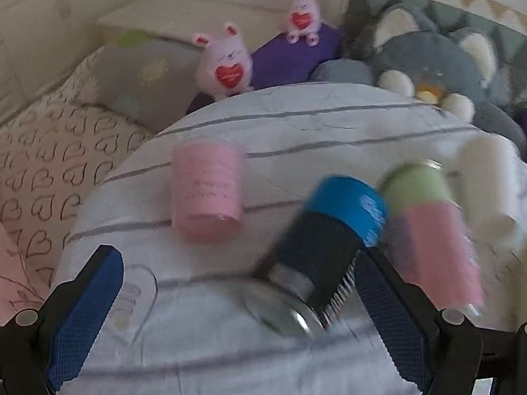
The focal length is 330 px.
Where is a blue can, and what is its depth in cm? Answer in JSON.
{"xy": [300, 287], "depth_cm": 17.5}
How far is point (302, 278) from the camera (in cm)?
17.9
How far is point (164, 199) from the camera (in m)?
0.30
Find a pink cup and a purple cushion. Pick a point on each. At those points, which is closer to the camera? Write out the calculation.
Pink cup: pixel (205, 167), depth ≈ 24.9 cm
Purple cushion: pixel (279, 61), depth ≈ 76.6 cm
Comparison: 24.9 < 76.6
Closer: pink cup
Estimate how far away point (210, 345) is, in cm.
20.2
